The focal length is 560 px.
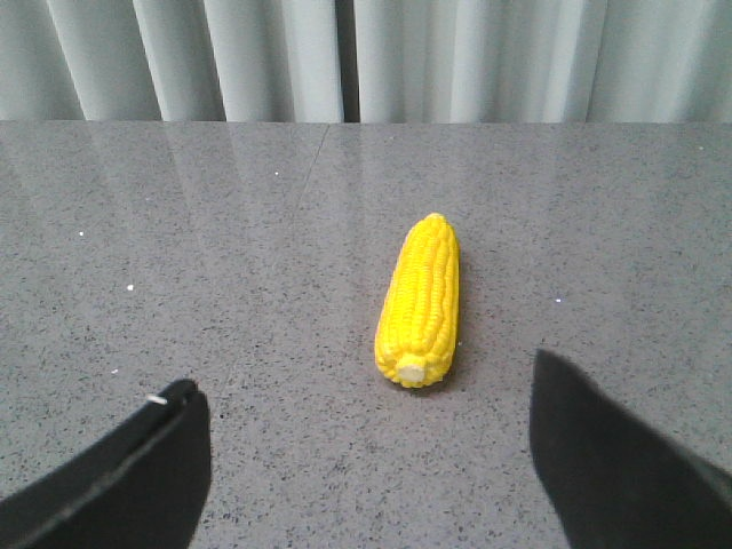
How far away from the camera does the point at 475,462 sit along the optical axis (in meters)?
0.316

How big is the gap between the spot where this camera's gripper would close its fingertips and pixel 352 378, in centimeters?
25.8

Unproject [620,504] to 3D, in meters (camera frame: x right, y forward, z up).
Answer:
(0.037, 0.082, -0.035)

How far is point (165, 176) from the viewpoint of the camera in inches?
24.29

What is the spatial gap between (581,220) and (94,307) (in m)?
0.419

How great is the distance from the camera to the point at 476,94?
0.681 m

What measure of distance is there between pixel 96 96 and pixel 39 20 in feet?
0.355

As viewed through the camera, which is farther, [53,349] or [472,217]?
[472,217]

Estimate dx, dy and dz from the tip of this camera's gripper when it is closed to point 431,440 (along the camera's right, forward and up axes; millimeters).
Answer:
(37, 212, -72)

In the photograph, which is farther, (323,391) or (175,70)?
(175,70)

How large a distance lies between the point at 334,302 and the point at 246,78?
39.6 centimetres

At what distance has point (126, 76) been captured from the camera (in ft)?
2.402

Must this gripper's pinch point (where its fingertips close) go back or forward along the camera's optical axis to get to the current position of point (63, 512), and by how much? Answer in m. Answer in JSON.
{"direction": "back", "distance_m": 0.047}

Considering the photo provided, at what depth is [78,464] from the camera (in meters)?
0.082

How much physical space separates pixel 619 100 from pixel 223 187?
18.97 inches

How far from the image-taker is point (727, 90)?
670 millimetres

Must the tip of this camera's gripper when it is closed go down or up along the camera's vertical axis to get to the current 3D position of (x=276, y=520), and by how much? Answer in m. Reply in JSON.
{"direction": "down", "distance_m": 0.102}

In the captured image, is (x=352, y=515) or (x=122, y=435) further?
(x=352, y=515)

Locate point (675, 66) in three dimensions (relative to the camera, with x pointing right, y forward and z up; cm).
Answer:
(35.9, 65.1, 22.3)

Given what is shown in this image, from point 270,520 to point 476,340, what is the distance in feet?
0.592

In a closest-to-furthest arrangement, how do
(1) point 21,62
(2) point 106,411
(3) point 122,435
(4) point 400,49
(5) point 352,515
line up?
(3) point 122,435
(5) point 352,515
(2) point 106,411
(4) point 400,49
(1) point 21,62

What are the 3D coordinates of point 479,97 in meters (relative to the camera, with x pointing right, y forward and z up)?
(0.142, 0.685, 0.198)

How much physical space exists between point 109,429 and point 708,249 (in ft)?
1.539

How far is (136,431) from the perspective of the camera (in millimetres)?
90

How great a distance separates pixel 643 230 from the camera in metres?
0.496

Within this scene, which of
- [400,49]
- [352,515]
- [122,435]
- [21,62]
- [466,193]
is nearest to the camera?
[122,435]

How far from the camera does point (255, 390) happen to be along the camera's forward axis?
36.5cm
